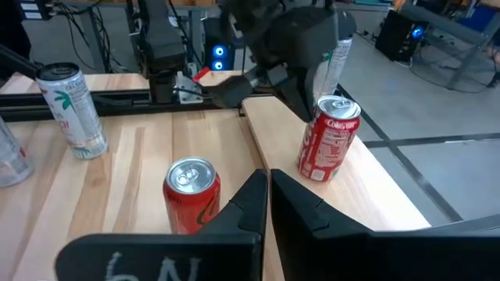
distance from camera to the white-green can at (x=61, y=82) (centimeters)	35
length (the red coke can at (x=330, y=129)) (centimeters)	13
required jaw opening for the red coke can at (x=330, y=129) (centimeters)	6
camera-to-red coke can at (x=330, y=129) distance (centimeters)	32
